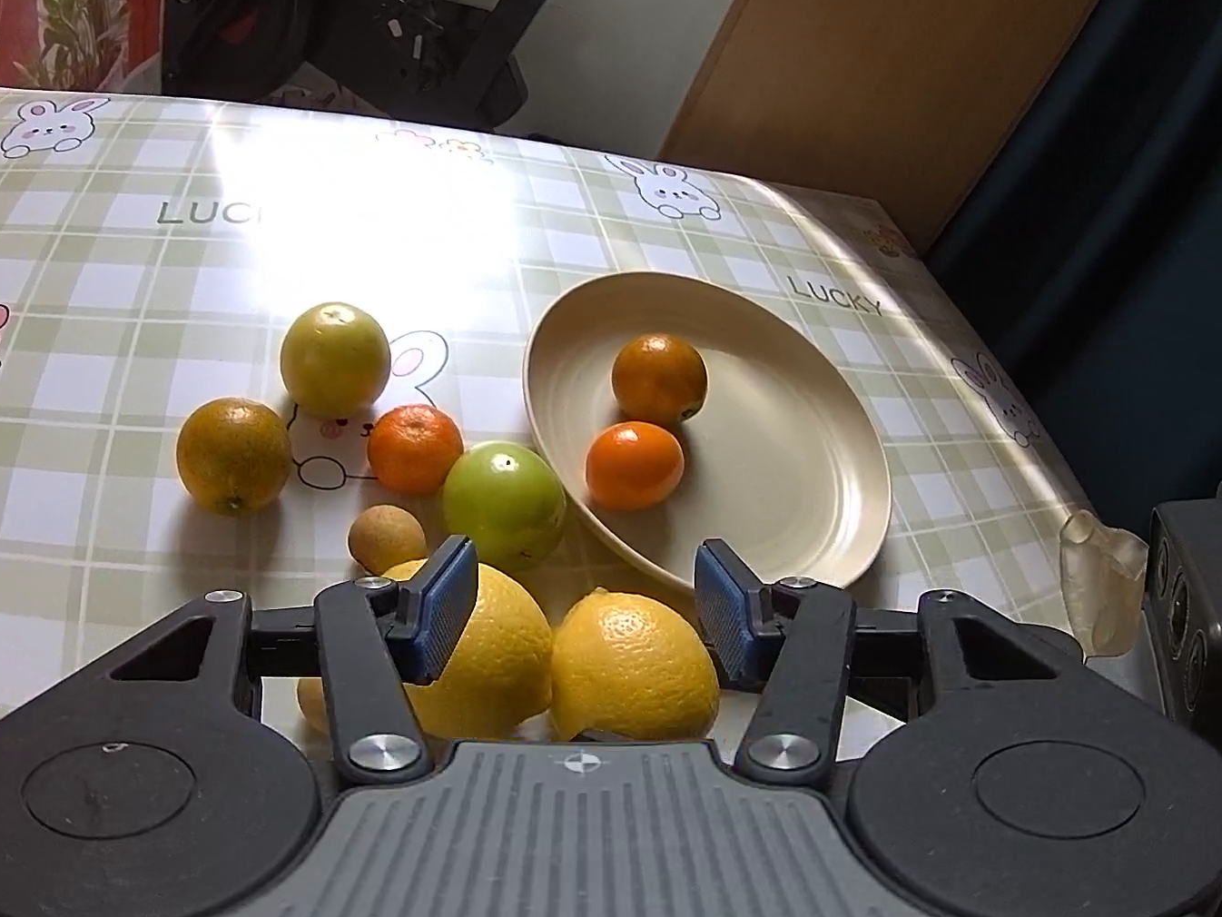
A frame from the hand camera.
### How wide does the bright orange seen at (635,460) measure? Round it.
0.04 m

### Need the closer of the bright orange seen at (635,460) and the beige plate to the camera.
the bright orange

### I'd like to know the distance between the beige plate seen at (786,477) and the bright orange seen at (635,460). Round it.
0.10 m

